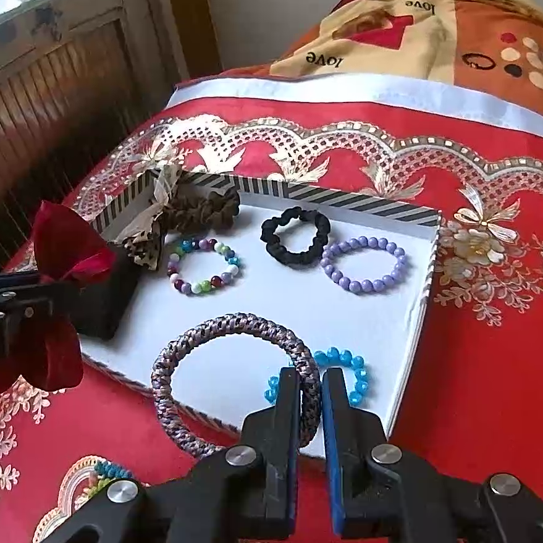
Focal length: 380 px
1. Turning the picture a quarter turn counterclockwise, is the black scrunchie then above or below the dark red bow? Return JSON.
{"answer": "above"}
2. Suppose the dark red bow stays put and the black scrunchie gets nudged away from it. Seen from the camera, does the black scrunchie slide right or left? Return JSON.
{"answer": "right"}
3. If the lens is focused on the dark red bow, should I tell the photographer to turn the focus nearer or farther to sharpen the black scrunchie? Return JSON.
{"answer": "farther"}
